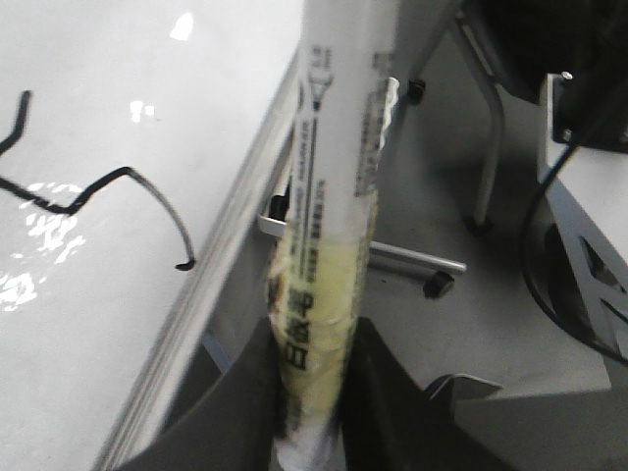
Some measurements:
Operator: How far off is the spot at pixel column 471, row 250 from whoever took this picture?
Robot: 48.9in
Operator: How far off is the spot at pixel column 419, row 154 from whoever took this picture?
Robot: 55.9in
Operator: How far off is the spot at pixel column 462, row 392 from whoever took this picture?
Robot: 35.5in
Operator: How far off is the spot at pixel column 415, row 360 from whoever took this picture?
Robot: 43.1in
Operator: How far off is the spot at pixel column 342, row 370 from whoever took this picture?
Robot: 3.9in
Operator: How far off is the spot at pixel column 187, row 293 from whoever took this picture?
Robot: 9.4in
